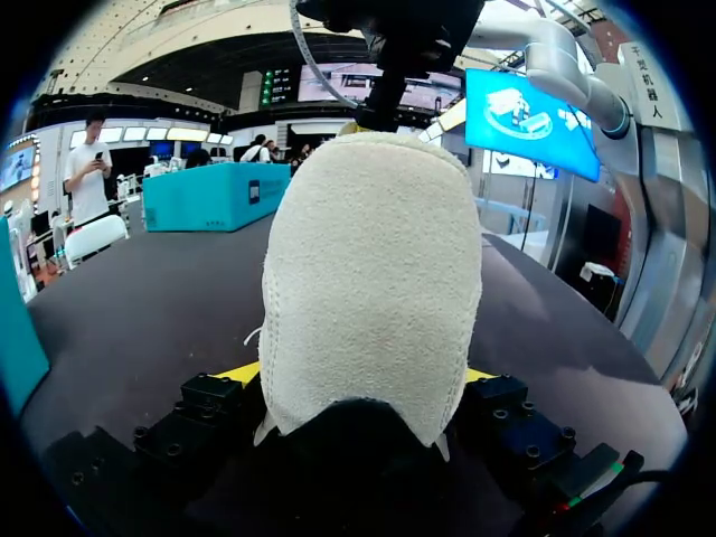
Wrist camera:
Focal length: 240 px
From where the picture was taken, the surface at (430,326) is about 0.2 feet away.
Of the surface at (332,186) and the surface at (264,126), the more remote from the camera is the surface at (264,126).
In this photo, of the surface at (344,116) and the surface at (525,250), the one closer to the camera is the surface at (525,250).
The depth of the surface at (482,166) is 13.4 feet.
Measured from the camera, the surface at (189,138) is 15.7 feet away.
